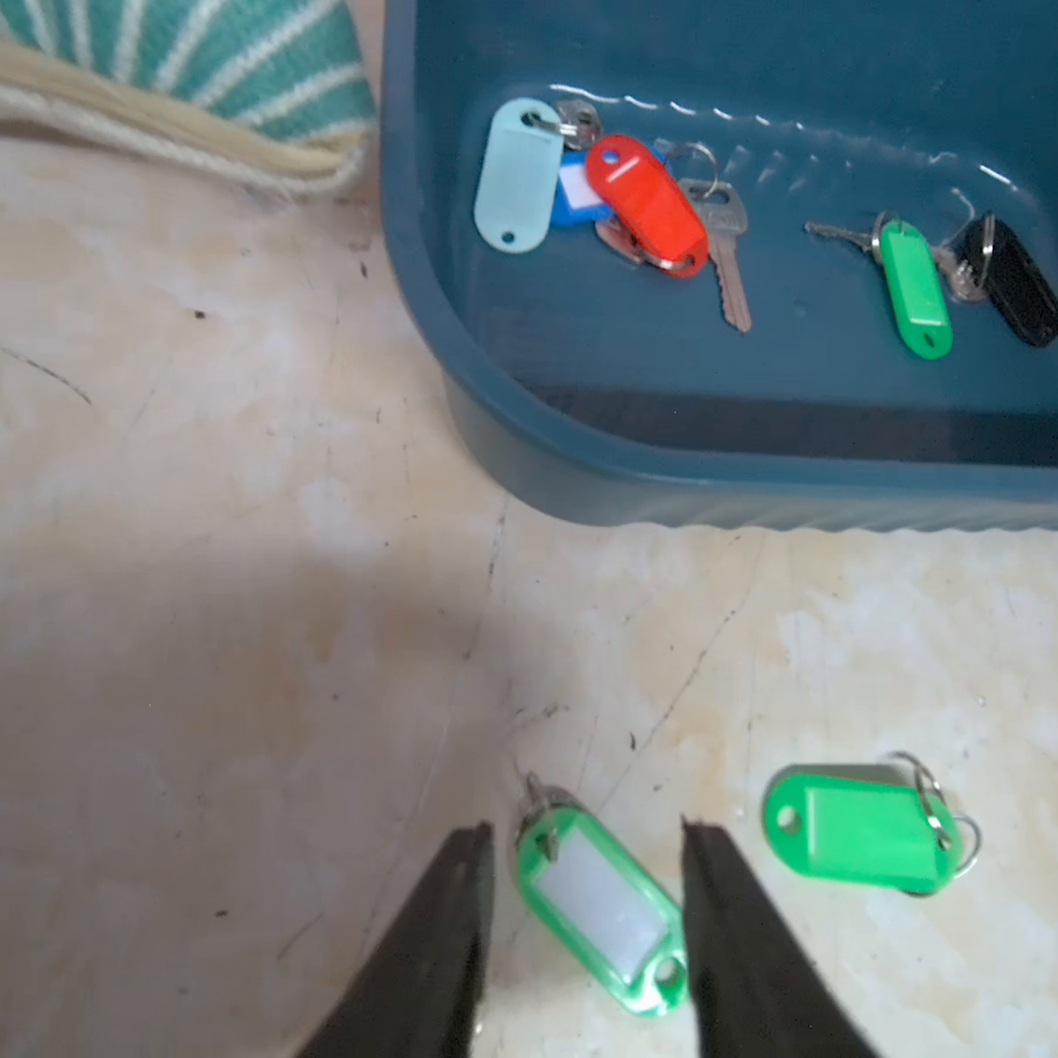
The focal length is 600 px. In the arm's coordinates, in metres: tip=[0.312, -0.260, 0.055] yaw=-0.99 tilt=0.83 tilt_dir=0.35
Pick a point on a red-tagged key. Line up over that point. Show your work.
Red-tagged key: pixel (629, 178)
Going straight down, the gripper lands at: (537, 824)
Offset right in the image ≈ 0.023 m
Offset up in the image ≈ 0.170 m
Image right, in the arm's axes = (cos(yaw), sin(yaw)) = (cos(-0.99), sin(-0.99)) = (0.549, -0.836)
Image up, in the arm's axes = (-sin(yaw), cos(yaw)) = (0.836, 0.549)
Move = offset right · image right + offset up · image up = 0.023 · (0.549, -0.836) + 0.170 · (0.836, 0.549) = (0.155, 0.074) m
Goal = tip + move = (0.312, -0.260) + (0.155, 0.074) = (0.467, -0.186) m
Length of the move = √(0.155² + 0.074²) = 0.172 m
Already lined up (within 0.02 m)? 0.172 ≥ 0.02, so no
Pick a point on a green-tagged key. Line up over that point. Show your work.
Green-tagged key: pixel (599, 901)
Going straight down, the gripper lands at: (537, 824)
Offset right in the image ≈ 0.014 m
Offset up in the image ≈ -0.015 m
Image right, in the arm's axes = (cos(yaw), sin(yaw)) = (cos(-0.99), sin(-0.99)) = (0.549, -0.836)
Image up, in the arm's axes = (-sin(yaw), cos(yaw)) = (0.836, 0.549)
Move = offset right · image right + offset up · image up = 0.014 · (0.549, -0.836) + (-0.015) · (0.836, 0.549) = (-0.005, -0.020) m
Goal = tip + move = (0.312, -0.260) + (-0.005, -0.020) = (0.307, -0.280) m
Length of the move = √((-0.005)² + (-0.020)²) = 0.021 m
Already lined up (within 0.02 m)? 0.021 ≥ 0.02, so no
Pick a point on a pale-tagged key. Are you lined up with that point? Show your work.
Pale-tagged key: pixel (723, 214)
Going straight down, the gripper lands at: (537, 824)
Offset right in the image ≈ 0.057 m
Offset up in the image ≈ 0.171 m
Image right, in the arm's axes = (cos(yaw), sin(yaw)) = (cos(-0.99), sin(-0.99)) = (0.549, -0.836)
Image up, in the arm's axes = (-sin(yaw), cos(yaw)) = (0.836, 0.549)
Move = offset right · image right + offset up · image up = 0.057 · (0.549, -0.836) + 0.171 · (0.836, 0.549) = (0.174, 0.046) m
Goal = tip + move = (0.312, -0.260) + (0.174, 0.046) = (0.486, -0.214) m
Length of the move = √(0.174² + 0.046²) = 0.180 m
Lined up (within 0.02 m)? 0.180 ≥ 0.02, so no
